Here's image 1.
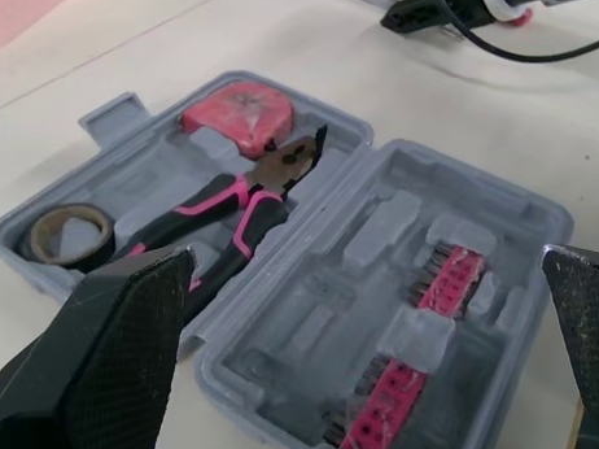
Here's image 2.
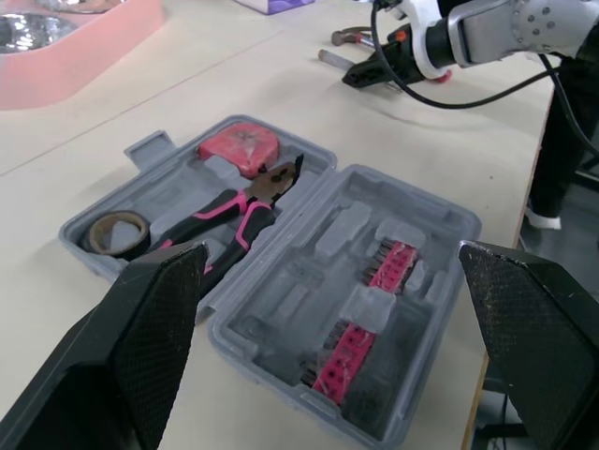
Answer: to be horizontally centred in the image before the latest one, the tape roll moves right.
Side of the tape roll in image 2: left.
